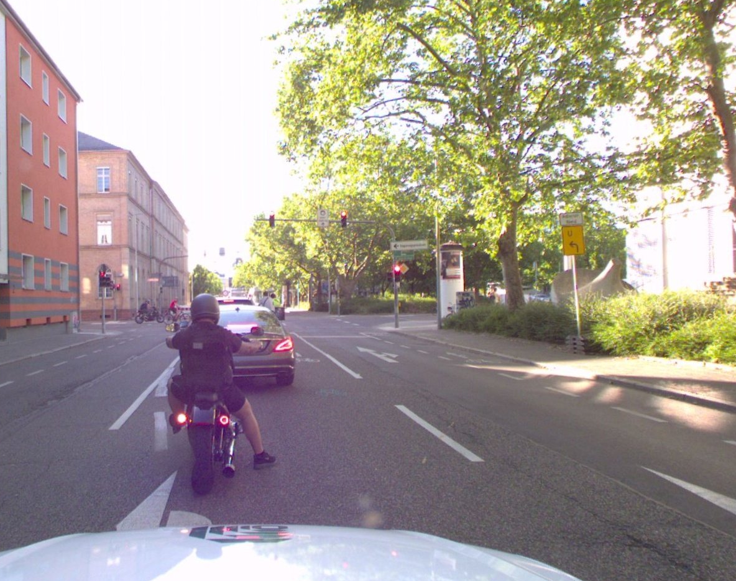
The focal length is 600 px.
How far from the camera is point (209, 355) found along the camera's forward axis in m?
4.82

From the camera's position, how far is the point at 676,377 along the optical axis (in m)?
12.0

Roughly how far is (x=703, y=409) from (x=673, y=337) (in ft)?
15.2

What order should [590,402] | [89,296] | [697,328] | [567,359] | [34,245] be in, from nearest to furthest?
[590,402]
[697,328]
[567,359]
[34,245]
[89,296]

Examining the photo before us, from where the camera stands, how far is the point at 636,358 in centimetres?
1479

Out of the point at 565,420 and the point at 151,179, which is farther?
the point at 151,179

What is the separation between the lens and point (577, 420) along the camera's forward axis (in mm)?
8121

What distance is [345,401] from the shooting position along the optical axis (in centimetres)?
911

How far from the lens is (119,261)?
149 ft

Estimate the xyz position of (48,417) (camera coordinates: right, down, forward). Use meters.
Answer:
(-4.32, 1.70, 7.39)

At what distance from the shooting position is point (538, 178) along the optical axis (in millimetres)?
25702

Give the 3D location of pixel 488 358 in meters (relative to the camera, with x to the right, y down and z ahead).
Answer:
(2.85, 1.72, 16.63)

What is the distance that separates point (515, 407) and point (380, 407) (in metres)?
1.84

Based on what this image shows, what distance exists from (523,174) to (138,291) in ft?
112

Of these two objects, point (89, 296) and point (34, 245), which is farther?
point (89, 296)

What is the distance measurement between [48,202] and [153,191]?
34649 millimetres

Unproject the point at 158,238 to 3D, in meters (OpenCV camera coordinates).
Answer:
(-22.55, -5.46, 60.92)

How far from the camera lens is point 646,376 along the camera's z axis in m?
12.2

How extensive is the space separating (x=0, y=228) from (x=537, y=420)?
19.2 metres

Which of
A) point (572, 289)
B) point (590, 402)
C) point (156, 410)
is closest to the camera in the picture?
point (156, 410)

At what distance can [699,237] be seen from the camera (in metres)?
33.1

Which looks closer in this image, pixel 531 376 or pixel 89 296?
pixel 531 376

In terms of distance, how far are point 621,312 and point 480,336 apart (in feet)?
22.3
